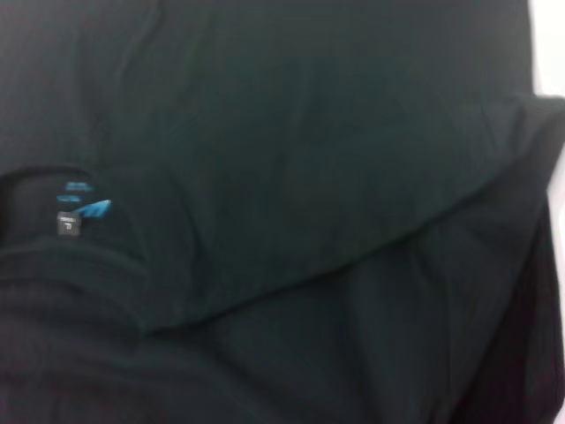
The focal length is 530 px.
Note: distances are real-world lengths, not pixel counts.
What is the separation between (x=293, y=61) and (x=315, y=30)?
2.4 cm

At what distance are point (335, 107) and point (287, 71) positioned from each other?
0.04 m

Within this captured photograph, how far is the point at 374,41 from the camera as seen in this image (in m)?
0.32

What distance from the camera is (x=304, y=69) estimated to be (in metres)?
0.32

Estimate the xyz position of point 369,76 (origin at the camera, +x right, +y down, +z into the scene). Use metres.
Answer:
(0.047, -0.079, 0.309)

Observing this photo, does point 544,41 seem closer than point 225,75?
Yes

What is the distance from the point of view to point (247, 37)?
34.7 centimetres

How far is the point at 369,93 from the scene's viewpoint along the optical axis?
0.31 m

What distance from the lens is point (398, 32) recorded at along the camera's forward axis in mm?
311

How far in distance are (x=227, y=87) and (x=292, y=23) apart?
58 mm

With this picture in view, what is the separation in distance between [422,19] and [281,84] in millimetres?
89

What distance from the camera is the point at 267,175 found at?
0.30 meters

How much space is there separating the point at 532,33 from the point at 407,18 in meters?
0.07

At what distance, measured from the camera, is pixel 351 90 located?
310 millimetres

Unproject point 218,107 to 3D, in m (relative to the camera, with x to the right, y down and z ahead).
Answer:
(-0.043, -0.066, 0.332)

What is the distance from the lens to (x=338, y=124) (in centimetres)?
30.6

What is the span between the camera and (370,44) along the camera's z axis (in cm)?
31.5

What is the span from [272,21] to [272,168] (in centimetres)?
10.7

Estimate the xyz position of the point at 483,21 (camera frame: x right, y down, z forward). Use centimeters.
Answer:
(10.6, -10.4, 29.4)
